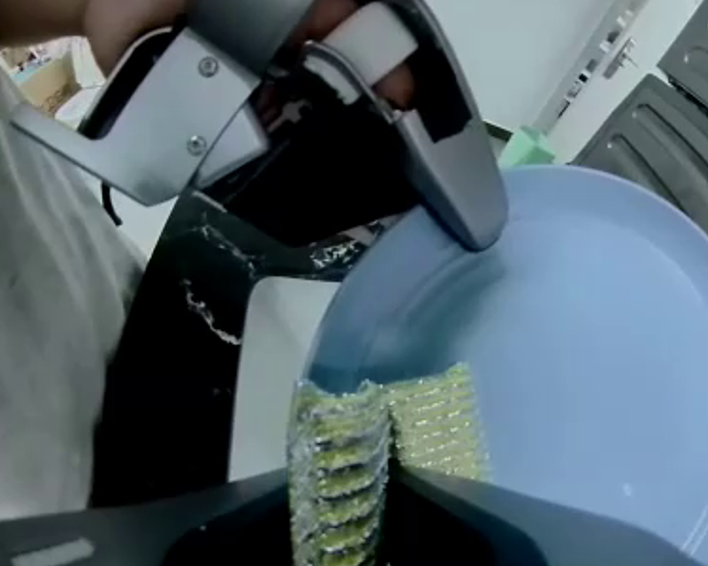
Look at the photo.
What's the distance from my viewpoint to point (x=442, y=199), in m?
0.12m
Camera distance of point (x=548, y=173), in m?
0.13m
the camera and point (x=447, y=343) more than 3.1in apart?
yep
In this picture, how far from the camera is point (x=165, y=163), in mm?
88mm
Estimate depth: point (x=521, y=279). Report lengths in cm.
14cm
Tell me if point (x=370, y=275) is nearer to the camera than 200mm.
yep
